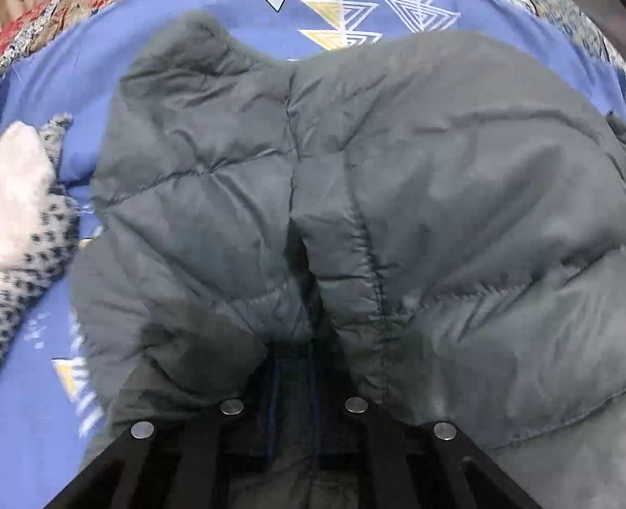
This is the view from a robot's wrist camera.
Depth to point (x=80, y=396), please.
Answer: 11.7 cm
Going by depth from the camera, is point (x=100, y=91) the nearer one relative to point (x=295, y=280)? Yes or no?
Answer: No
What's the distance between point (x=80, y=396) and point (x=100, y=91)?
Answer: 29.5 cm
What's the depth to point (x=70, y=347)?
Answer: 13.5 cm
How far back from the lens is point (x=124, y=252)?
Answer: 10.4 cm
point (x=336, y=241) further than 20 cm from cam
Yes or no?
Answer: No
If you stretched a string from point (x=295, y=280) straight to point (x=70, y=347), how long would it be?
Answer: 16.3 cm
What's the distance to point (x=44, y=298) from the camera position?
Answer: 15.2 cm
